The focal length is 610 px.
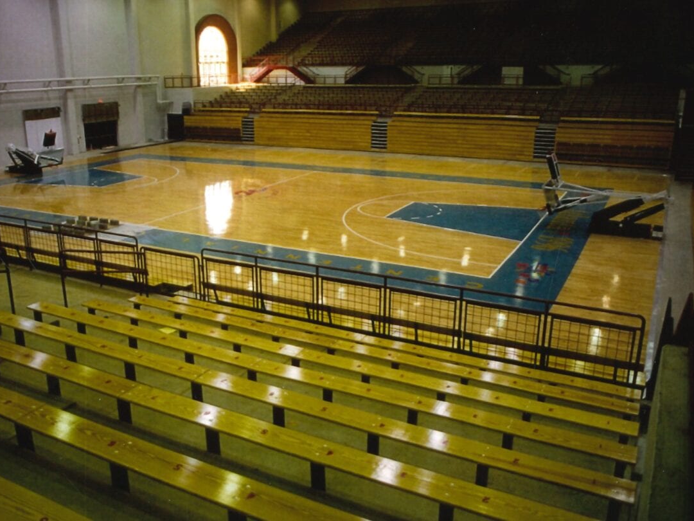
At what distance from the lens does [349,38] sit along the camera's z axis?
36.3m

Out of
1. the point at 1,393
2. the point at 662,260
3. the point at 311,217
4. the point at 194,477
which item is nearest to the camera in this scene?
the point at 194,477

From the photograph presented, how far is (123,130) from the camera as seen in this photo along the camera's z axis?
29.2 m

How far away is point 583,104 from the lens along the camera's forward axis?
86.9ft

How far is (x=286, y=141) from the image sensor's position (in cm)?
2908

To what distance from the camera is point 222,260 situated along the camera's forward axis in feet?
29.1

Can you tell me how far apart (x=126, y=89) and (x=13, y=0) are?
6637 mm

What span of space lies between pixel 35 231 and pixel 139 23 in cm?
1865

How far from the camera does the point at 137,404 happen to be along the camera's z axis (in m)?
4.11

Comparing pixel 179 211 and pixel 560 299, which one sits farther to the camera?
pixel 179 211

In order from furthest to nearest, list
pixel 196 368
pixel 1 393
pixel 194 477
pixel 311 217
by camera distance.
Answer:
pixel 311 217 > pixel 196 368 > pixel 1 393 > pixel 194 477

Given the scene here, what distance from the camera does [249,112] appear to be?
101 ft

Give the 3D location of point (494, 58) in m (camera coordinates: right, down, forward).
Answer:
(7.47, -10.29, 31.62)

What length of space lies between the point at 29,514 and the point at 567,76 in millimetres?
33330

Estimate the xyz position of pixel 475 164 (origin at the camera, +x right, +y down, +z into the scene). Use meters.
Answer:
(5.01, -3.76, 24.25)

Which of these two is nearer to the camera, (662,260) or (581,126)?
(662,260)

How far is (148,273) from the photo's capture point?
32.3 feet

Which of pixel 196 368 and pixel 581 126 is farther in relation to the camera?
pixel 581 126

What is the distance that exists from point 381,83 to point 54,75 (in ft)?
58.6

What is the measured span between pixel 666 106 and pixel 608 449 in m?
24.3

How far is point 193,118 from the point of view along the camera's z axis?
3094cm

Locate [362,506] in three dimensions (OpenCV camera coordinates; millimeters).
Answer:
(92, 1549, 3851)

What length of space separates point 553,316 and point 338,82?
103 feet
